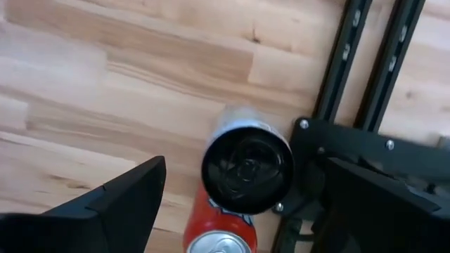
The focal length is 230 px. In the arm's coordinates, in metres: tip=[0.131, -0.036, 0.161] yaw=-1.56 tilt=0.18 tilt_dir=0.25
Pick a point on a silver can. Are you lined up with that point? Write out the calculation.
Silver can: at (247, 169)
Spot straight below the gripper: (249, 151)
Error right in the image ≈ -0.001 m
Error up in the image ≈ -0.010 m
Image right, in the arm's axes = (cos(yaw), sin(yaw)) = (cos(-1.56), sin(-1.56)) = (0.011, -1.000)
Image up, in the arm's axes = (-sin(yaw), cos(yaw)) = (1.000, 0.011)
Move = error right · image right + error up · image up = -0.001 · (0.011, -1.000) + (-0.010) · (1.000, 0.011) = (-0.010, 0.001) m
Target = tip + move = (0.131, -0.036) + (-0.010, 0.001) = (0.121, -0.035) m
Length of the move = √((-0.010)² + 0.001²) = 0.010 m
Lined up (within 0.02 m)? 0.010 < 0.02, so yes
